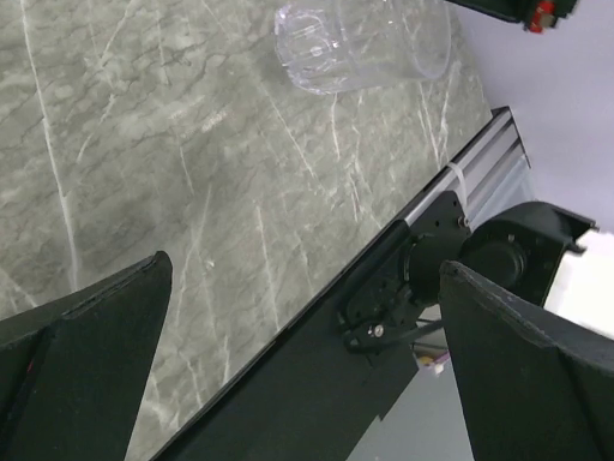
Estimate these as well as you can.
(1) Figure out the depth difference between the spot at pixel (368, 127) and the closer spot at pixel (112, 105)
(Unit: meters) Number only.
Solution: 0.146
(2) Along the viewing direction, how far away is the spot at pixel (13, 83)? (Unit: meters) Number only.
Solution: 0.245
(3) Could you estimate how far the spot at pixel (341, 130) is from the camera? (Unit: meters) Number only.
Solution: 0.399
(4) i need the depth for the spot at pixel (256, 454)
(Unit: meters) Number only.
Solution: 0.328
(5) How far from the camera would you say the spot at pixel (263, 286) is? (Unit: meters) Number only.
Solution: 0.341
